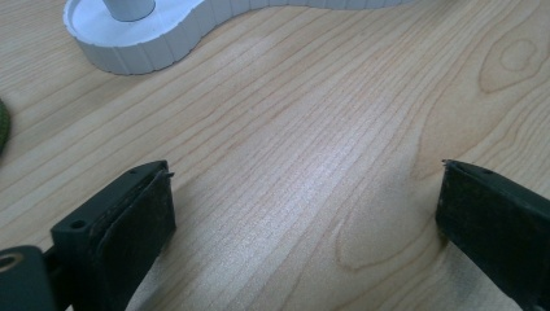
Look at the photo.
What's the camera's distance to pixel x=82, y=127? 113 millimeters
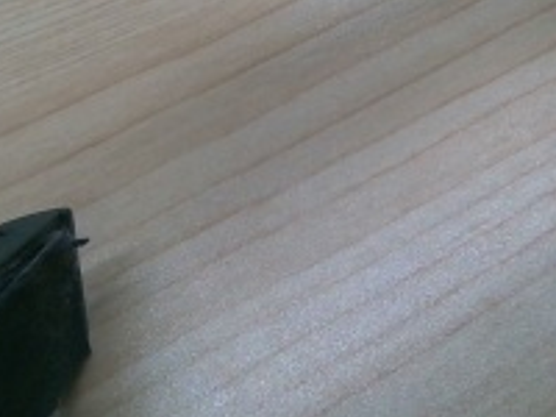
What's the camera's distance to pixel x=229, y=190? 108 millimeters
